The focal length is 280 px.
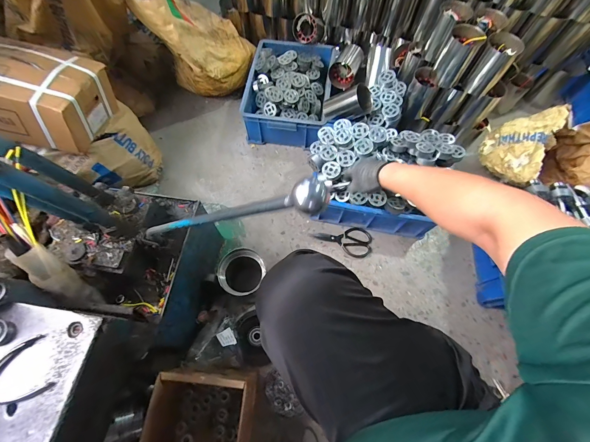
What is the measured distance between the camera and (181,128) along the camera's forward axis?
1096 mm

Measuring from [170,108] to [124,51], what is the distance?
0.24 meters

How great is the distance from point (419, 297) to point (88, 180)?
41.84 inches

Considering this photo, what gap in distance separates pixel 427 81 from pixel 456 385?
0.88m

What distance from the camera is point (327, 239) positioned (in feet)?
2.97

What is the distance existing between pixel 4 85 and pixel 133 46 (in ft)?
1.61

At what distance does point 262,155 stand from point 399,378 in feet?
2.89

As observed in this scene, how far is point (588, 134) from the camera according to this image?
915 mm

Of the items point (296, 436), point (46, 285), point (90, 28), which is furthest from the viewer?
point (90, 28)

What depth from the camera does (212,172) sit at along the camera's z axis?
102.0 cm

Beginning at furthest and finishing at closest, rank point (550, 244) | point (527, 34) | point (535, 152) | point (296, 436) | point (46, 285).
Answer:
point (527, 34) → point (535, 152) → point (296, 436) → point (46, 285) → point (550, 244)

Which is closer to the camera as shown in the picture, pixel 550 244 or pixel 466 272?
pixel 550 244

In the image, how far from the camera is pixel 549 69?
107.7 cm

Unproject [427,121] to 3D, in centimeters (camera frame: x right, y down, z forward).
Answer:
(45.6, -34.5, 95.6)

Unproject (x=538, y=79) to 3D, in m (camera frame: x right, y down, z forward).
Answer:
(0.972, -0.565, 1.105)

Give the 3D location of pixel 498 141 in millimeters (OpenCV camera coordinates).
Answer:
(684, -268, 929)

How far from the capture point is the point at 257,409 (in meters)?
0.70

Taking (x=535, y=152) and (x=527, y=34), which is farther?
(x=527, y=34)

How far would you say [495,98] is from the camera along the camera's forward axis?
2.857ft

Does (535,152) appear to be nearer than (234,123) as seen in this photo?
Yes

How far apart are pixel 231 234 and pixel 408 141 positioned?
0.60 metres

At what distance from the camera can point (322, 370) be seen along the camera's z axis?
33.2 cm

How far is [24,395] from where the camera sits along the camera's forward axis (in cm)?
34.7
